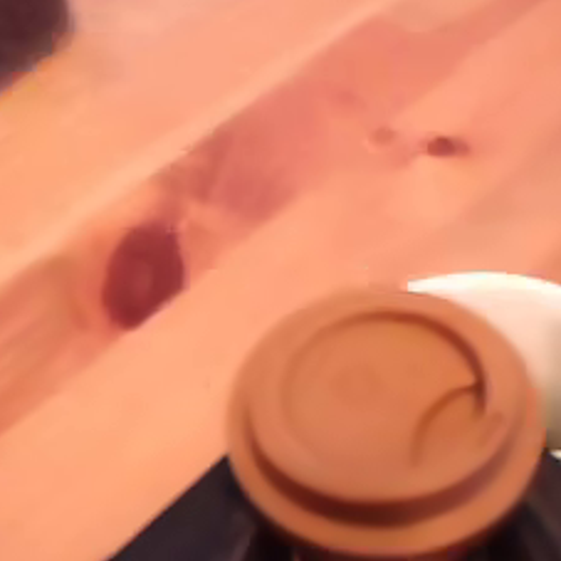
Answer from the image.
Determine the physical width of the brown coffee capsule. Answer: About 3.1 cm, judging by the image.
